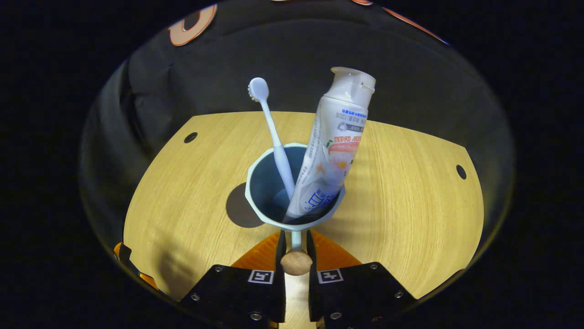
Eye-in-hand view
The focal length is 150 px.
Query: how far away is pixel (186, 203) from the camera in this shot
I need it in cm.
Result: Roughly 21.5 cm.
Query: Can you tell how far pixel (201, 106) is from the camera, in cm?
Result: Roughly 44.5 cm.
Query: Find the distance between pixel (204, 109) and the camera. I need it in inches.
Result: Roughly 17.9 in.
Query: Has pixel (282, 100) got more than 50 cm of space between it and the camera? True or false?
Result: False.
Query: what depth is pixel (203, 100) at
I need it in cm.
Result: Roughly 42.0 cm.
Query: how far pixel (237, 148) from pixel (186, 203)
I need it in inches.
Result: Roughly 6.8 in.
